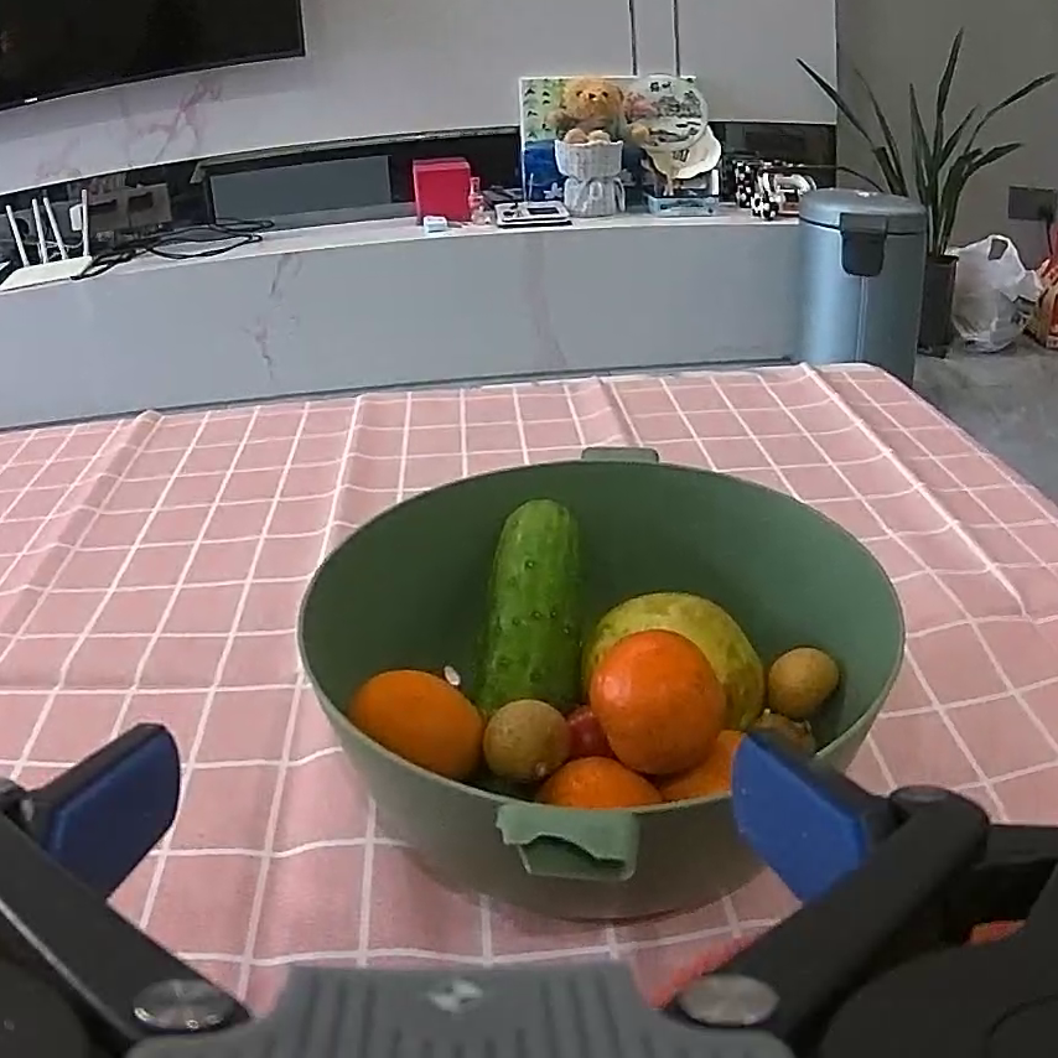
The side of the image the yellow-green fruit at <807, 673> must move toward to reach the green bowl at <400, 600> is the left.
Left/right direction to push the cucumber to the yellow-green fruit at <807, 673>: right.
The side of the image the small yellow fruit at <524, 745> must move toward to reach the yellow-green fruit at <807, 673> is the right.
